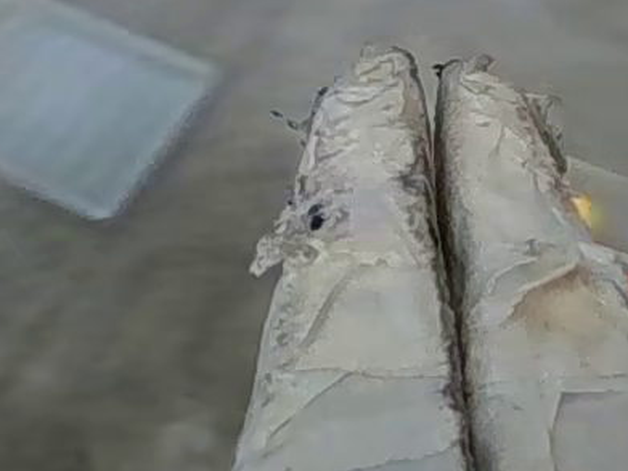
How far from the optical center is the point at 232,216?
2.966 ft

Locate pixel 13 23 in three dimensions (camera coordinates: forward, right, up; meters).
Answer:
(1.048, -0.308, 0.217)

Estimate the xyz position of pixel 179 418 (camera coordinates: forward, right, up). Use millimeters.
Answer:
(821, -105, -142)

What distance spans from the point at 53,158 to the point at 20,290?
0.434 ft

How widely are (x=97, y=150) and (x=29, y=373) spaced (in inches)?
8.50

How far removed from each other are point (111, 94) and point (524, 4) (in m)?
0.41

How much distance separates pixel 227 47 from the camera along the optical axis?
997mm

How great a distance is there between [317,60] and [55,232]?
0.29 meters

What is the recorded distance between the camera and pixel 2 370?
863mm

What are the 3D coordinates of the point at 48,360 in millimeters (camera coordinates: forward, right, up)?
(862, -218, -102)

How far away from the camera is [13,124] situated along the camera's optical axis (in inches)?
38.68

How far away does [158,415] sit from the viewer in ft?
2.71

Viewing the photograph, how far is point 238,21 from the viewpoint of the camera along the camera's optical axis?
1.01m

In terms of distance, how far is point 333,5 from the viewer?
1.00 meters

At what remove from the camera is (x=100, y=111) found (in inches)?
38.46

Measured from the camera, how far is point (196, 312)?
86.4 cm
